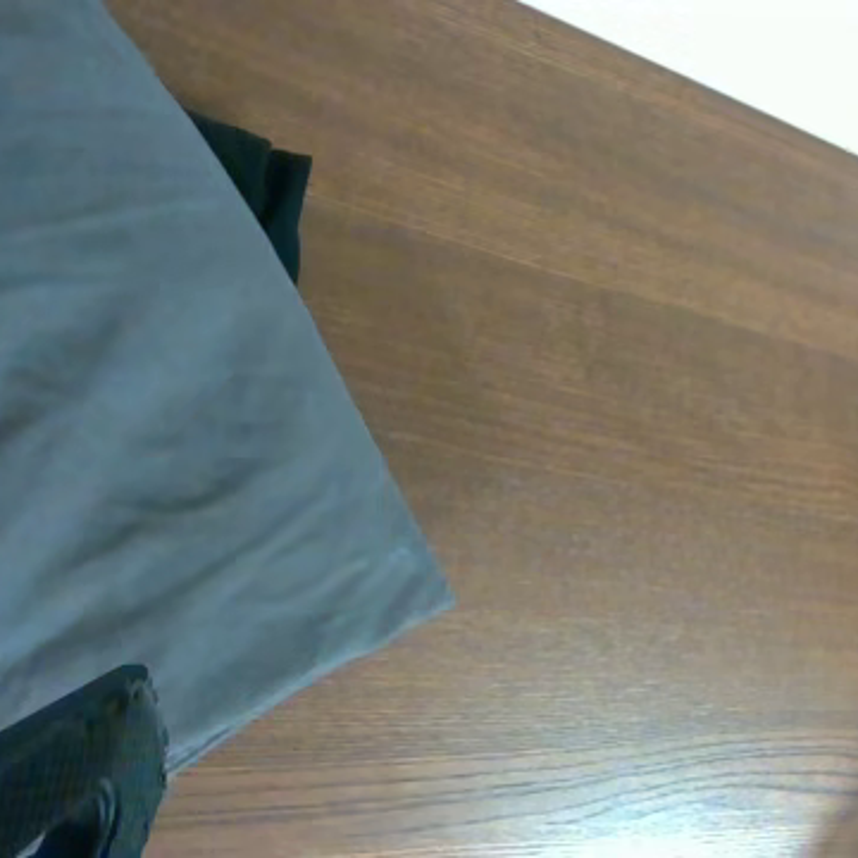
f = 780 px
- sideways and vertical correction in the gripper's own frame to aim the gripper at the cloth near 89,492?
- left by 13.3 cm and down by 4.3 cm
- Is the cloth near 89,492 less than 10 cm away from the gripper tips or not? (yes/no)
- no
